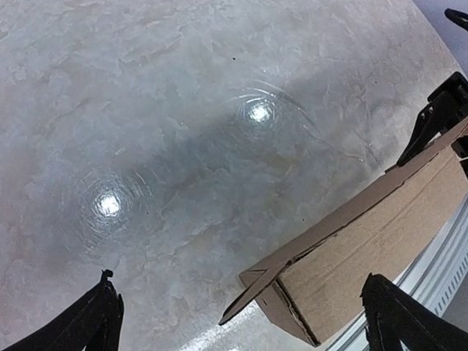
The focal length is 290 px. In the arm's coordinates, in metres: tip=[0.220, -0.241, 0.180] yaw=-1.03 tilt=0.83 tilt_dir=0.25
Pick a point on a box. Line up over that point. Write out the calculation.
Box: at (306, 286)
Spot straight below the gripper: (184, 267)
Gap right in the image: about 0.048 m
Gap up in the image: about -0.004 m
Image right, in the arm's axes = (cos(yaw), sin(yaw)) = (cos(-1.03), sin(-1.03)) = (0.515, -0.857)
Image up, in the arm's axes = (-sin(yaw), cos(yaw)) = (0.857, 0.515)
Move = gap right * image right + gap up * image up = 0.048 * (0.515, -0.857) + (-0.004) * (0.857, 0.515) = (0.021, -0.043) m
New position = tip + move = (0.220, -0.241) + (0.021, -0.043) = (0.241, -0.284) m
Length of the move = sqrt(0.021^2 + (-0.043)^2) = 0.048 m
Lined up to begin with (within 0.02 m)? 0.048 >= 0.02, so no
